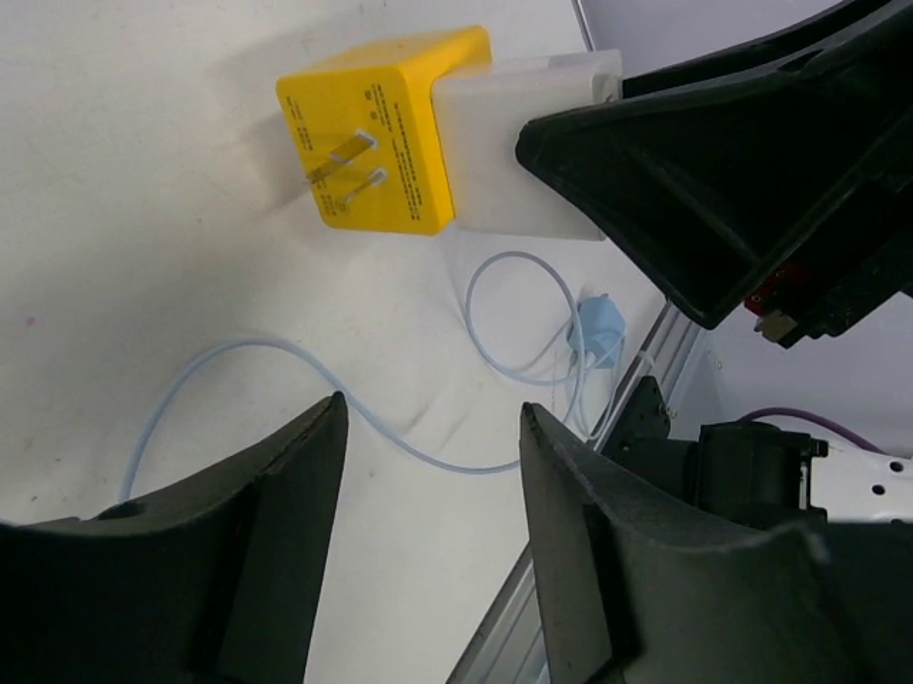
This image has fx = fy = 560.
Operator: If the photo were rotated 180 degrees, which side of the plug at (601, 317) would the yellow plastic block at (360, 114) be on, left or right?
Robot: right
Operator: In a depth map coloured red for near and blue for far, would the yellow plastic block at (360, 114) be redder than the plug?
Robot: yes
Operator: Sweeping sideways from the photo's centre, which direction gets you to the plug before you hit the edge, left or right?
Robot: right
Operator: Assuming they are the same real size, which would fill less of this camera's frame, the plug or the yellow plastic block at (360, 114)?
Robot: the plug
